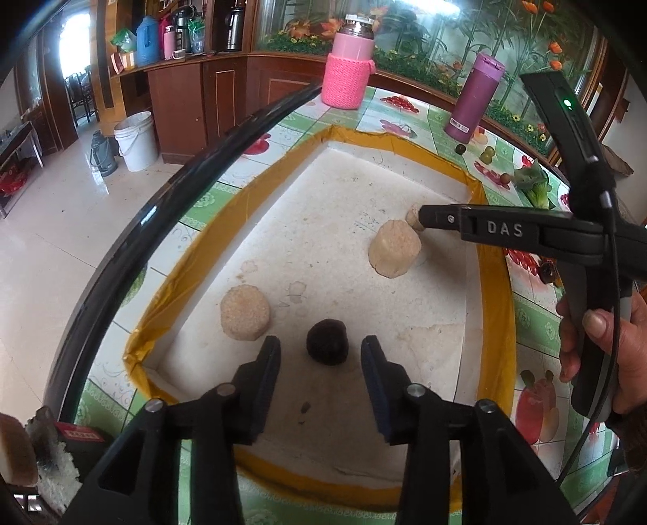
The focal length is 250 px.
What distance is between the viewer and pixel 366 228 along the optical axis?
20.3 cm

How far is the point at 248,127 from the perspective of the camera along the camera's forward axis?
0.853 ft

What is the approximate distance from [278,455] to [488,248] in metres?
0.214

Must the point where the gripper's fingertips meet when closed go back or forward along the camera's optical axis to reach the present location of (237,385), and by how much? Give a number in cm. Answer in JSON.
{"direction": "back", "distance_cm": 5.2}

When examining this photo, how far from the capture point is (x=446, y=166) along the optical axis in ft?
0.741

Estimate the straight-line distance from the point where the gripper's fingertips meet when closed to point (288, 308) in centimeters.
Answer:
3.4

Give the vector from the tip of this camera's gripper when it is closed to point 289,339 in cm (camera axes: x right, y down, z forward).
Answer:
(-1.8, 0.1, 1.3)

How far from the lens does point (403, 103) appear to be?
1.496 feet

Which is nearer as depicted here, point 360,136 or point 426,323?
point 426,323

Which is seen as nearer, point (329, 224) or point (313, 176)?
point (329, 224)

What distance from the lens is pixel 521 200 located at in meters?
0.333

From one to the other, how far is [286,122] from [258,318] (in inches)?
11.27

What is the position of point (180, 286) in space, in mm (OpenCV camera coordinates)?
(-75, 4, 120)

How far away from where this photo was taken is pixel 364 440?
0.379 ft

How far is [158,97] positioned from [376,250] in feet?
5.308

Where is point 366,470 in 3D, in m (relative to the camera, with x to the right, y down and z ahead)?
(0.026, 0.106, 0.105)

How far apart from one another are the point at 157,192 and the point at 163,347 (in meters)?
0.173

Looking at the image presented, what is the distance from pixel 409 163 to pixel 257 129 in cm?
18.7

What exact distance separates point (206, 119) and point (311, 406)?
1.498 meters

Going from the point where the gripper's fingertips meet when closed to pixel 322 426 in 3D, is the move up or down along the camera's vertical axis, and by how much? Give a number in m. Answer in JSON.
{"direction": "down", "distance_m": 0.046}

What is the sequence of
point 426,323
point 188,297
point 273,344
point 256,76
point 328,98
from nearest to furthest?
point 273,344 < point 188,297 < point 426,323 < point 328,98 < point 256,76

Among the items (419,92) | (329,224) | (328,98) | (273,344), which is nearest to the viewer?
(273,344)

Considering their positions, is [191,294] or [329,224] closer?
[191,294]

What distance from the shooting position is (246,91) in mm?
1037

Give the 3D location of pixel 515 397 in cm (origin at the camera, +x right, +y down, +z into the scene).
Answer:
(16.1, 9.8, 13.9)

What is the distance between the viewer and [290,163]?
0.194m

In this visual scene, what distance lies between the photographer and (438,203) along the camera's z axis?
0.804ft
